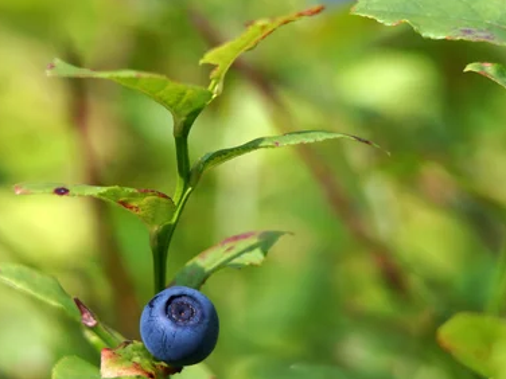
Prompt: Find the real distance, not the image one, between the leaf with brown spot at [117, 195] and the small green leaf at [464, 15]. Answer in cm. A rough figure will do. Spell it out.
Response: four centimetres

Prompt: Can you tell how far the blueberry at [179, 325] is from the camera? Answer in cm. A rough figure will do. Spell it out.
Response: fourteen centimetres

